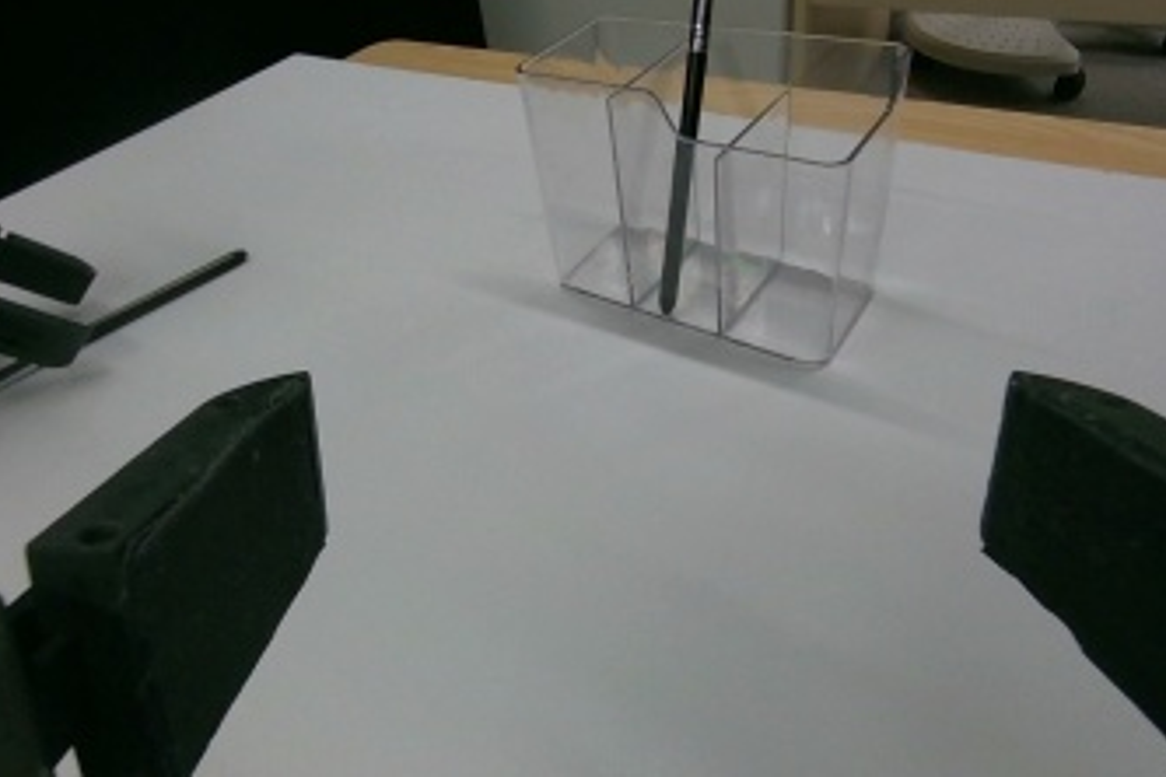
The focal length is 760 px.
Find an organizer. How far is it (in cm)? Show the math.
Position in the image: (793, 302)
Edge pixels: (534, 153), (883, 209)
Span in pixels = √((883 − 534)² + (209 − 153)²) = 353 px
Physical span ≈ 13.3 cm
Distance from the camera = focal length × physical span ÷ span in pixels = 760 × 13.3 ÷ 353 = 28.6 cm
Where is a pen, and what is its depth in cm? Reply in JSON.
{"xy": [19, 369], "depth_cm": 35.1}
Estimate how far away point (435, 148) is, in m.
0.476
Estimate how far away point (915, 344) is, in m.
0.290
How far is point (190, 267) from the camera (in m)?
0.408
